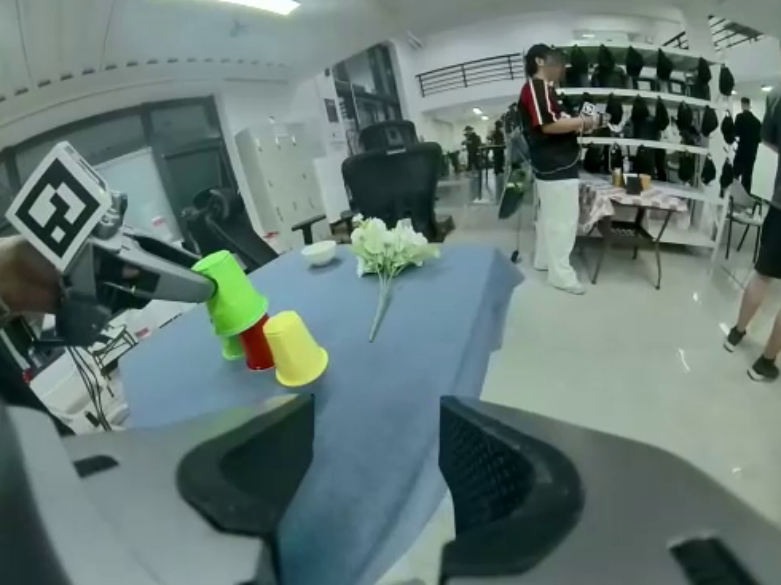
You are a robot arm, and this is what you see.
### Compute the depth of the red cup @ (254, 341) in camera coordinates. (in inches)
12.3 in.

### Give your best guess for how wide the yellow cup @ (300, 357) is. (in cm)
5.3 cm.

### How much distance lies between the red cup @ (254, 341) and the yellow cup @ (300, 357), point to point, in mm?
86 mm.

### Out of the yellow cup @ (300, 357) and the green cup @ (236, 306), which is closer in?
The green cup.

